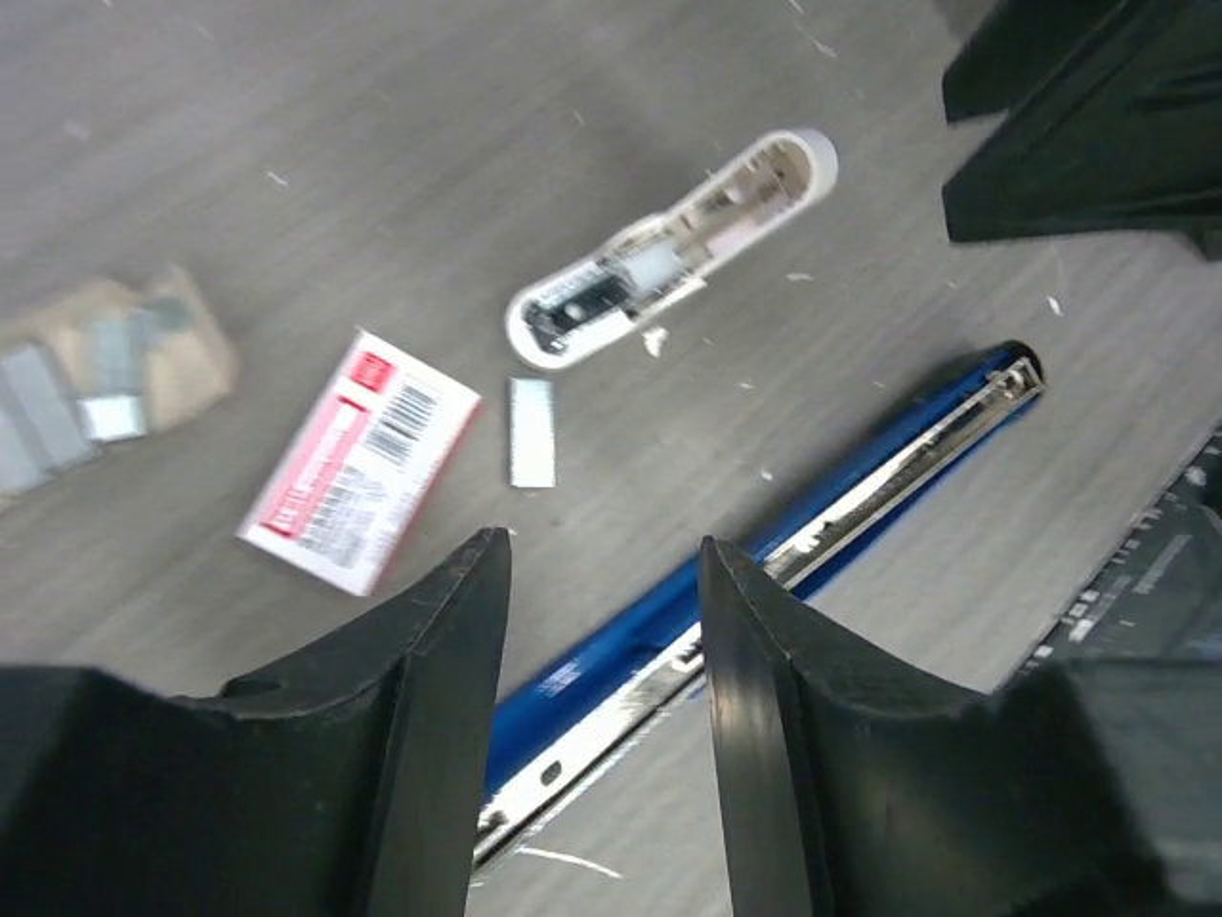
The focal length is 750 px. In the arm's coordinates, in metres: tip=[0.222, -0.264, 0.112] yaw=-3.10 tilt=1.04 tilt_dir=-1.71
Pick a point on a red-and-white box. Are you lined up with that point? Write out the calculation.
Red-and-white box: pixel (340, 497)
Spot straight below the gripper: (513, 552)
Offset right in the image ≈ -0.052 m
Offset up in the image ≈ 0.014 m
Image right, in the arm's axes = (cos(yaw), sin(yaw)) = (cos(-3.10), sin(-3.10)) = (-0.999, -0.042)
Image up, in the arm's axes = (-sin(yaw), cos(yaw)) = (0.042, -0.999)
Move = offset right × image right + offset up × image up = -0.052 × (-0.999, -0.042) + 0.014 × (0.042, -0.999) = (0.053, -0.012) m
Target = tip + move = (0.222, -0.264) + (0.053, -0.012) = (0.275, -0.276) m
Distance to move = √(0.053² + (-0.012)²) = 0.054 m
Lined up (within 0.02 m)? 0.054 ≥ 0.02, so no
